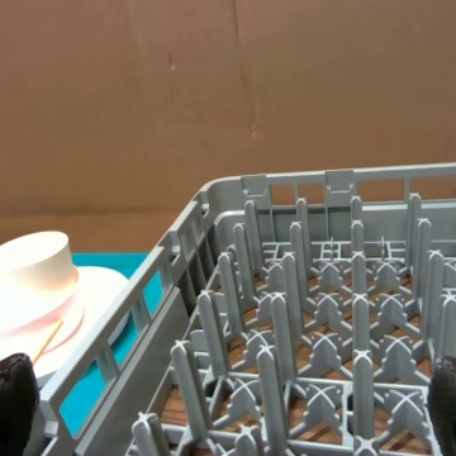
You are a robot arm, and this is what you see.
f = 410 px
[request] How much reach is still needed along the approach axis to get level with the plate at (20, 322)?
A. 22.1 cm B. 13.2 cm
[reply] A. 22.1 cm
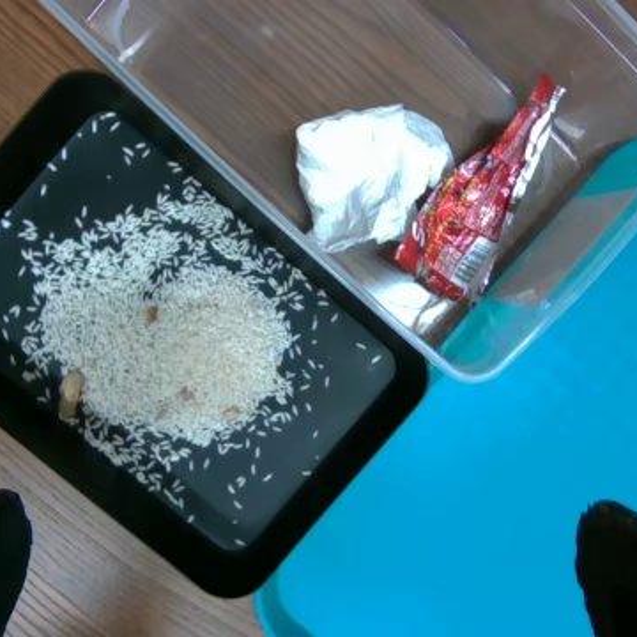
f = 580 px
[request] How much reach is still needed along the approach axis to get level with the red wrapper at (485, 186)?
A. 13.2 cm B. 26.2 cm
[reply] B. 26.2 cm
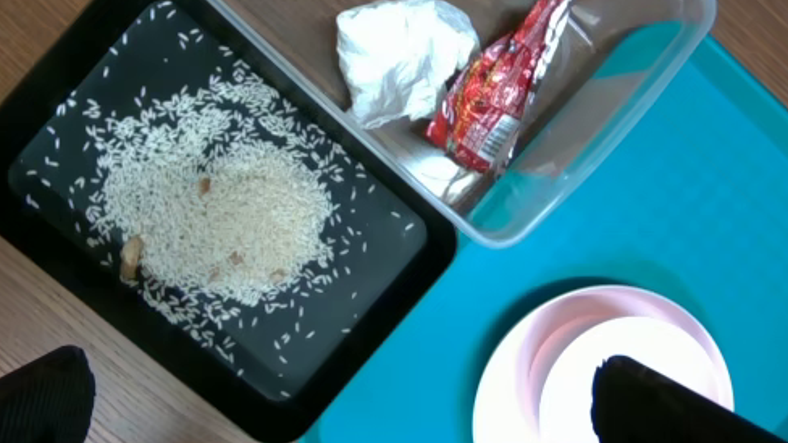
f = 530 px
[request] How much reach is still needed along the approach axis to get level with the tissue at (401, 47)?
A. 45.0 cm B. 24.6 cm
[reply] B. 24.6 cm
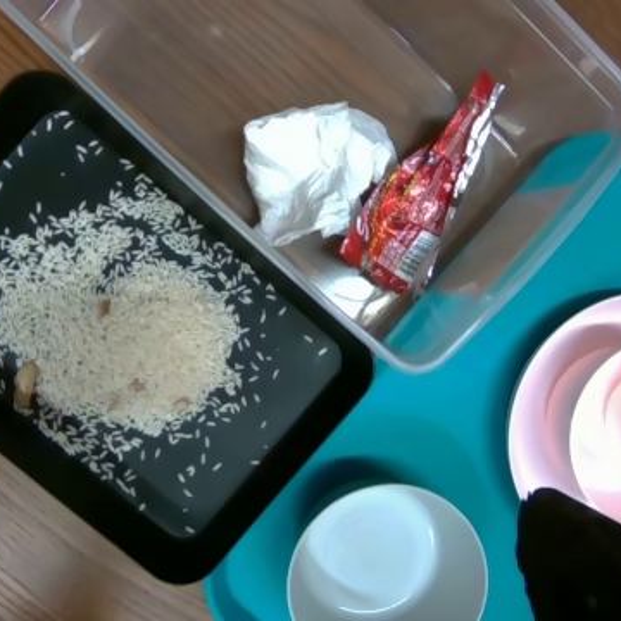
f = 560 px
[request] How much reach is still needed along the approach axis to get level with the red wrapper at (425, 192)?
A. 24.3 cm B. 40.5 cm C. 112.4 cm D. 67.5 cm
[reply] A. 24.3 cm
